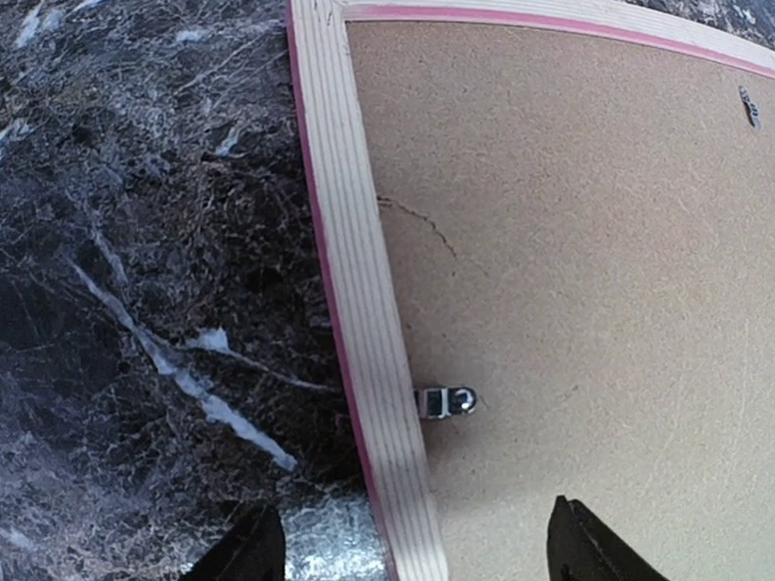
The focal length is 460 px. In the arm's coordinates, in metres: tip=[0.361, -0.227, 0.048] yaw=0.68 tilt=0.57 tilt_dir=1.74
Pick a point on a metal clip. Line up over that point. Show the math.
Metal clip: at (439, 402)
Going straight down, the gripper lands at: (395, 500)
Offset right in the picture ≈ 0.013 m
Offset up in the picture ≈ 0.026 m
Picture right, in the arm's axes = (cos(yaw), sin(yaw)) = (cos(0.68), sin(0.68)) = (0.778, 0.629)
Picture up, in the arm's axes = (-sin(yaw), cos(yaw)) = (-0.629, 0.778)
Move = offset right × picture right + offset up × picture up = 0.013 × (0.778, 0.629) + 0.026 × (-0.629, 0.778) = (-0.006, 0.028) m
Target = tip + move = (0.361, -0.227) + (-0.006, 0.028) = (0.355, -0.199) m
Length of the move = √((-0.006)² + 0.028²) = 0.029 m
Lined up already (within 0.02 m)? 0.029 ≥ 0.02, so no
